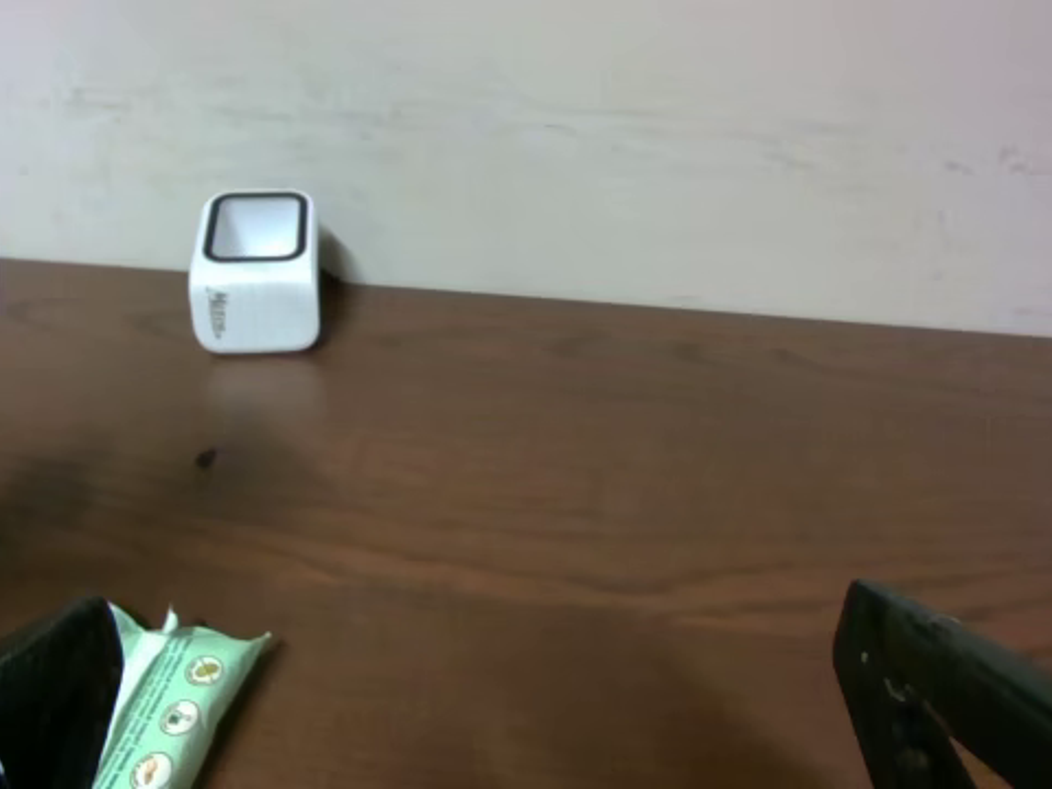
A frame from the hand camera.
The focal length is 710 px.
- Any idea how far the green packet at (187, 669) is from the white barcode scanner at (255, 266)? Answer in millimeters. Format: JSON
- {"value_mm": 304}
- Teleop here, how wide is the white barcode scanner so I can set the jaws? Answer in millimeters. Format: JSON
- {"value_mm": 88}
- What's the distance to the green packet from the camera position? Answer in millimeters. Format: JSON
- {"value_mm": 254}
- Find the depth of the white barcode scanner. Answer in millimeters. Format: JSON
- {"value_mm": 491}
